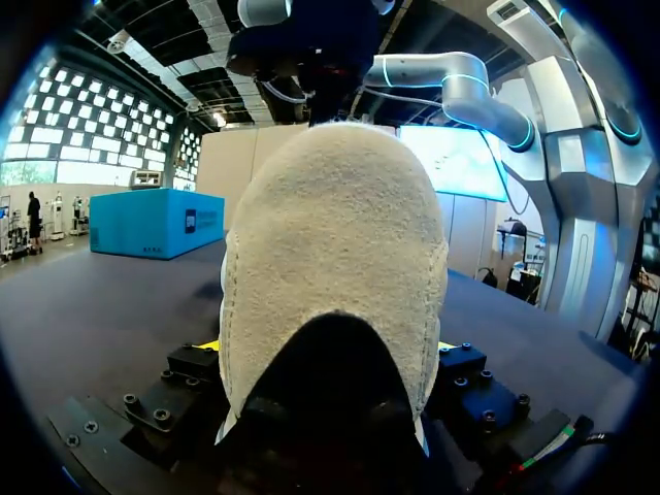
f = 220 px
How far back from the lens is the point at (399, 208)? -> 2.7 inches
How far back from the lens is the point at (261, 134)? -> 87.8 inches
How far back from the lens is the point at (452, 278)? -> 15.6 inches
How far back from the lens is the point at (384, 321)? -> 2.4 inches
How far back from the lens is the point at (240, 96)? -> 168.2 inches
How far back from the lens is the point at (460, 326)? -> 7.8 inches
